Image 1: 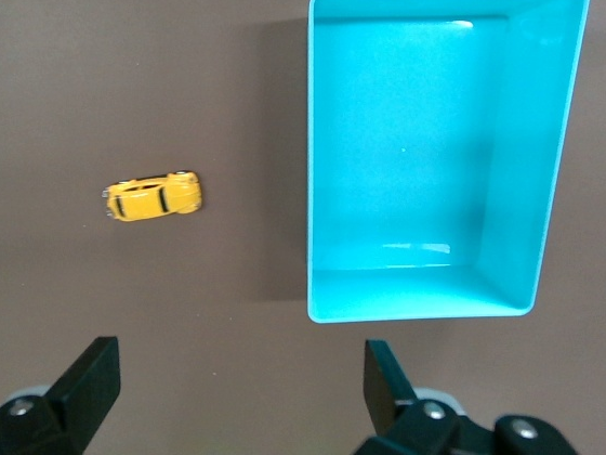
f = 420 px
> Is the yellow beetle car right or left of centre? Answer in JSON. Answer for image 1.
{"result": "left"}
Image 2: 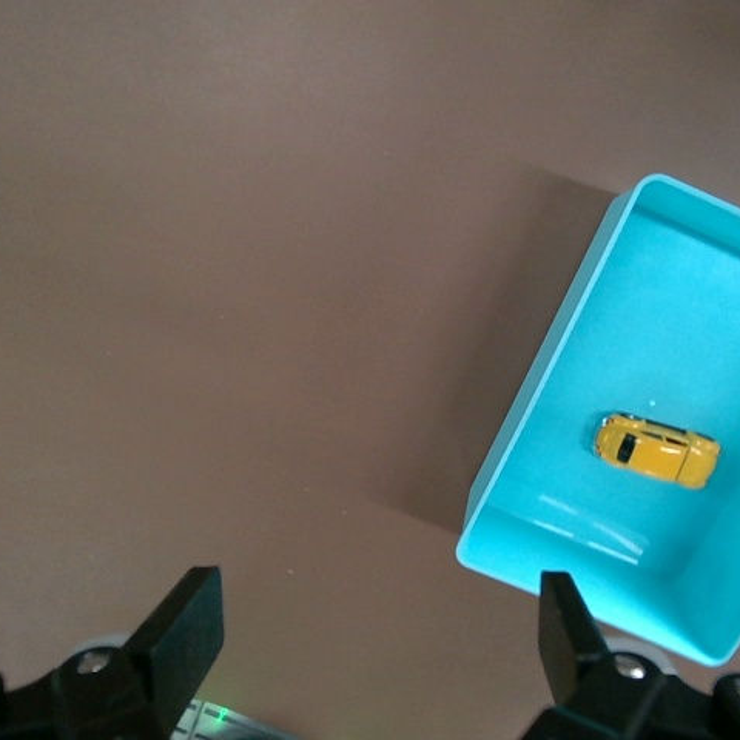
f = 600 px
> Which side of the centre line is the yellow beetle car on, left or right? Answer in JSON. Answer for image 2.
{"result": "right"}
